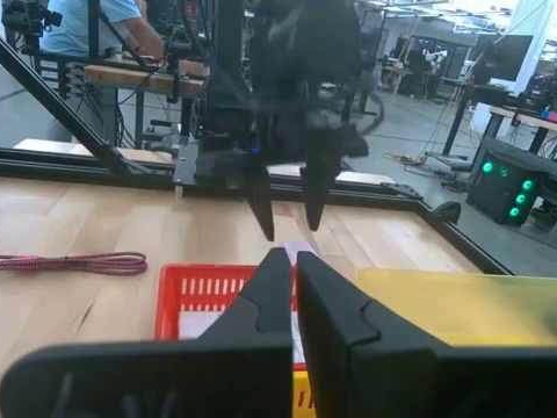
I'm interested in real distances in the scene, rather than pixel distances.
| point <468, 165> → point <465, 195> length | 521 mm. |
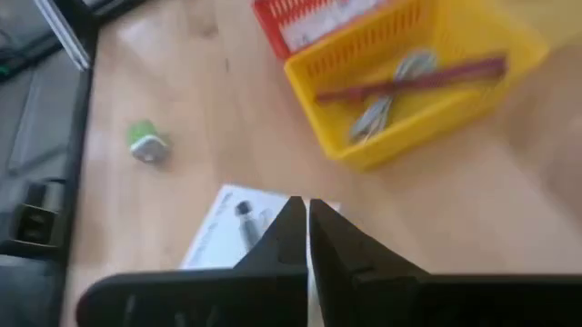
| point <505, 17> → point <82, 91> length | 555 mm. |
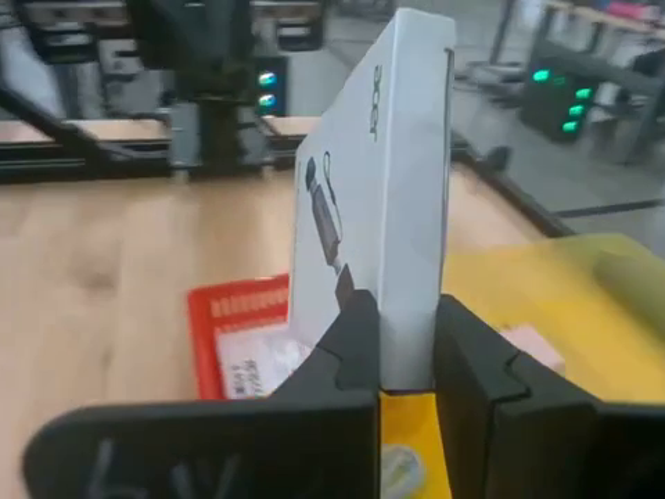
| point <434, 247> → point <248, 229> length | 425 mm. |
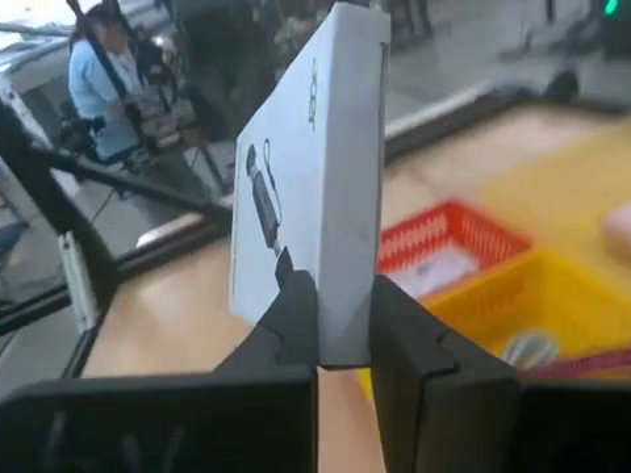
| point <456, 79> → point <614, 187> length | 3330 mm. |
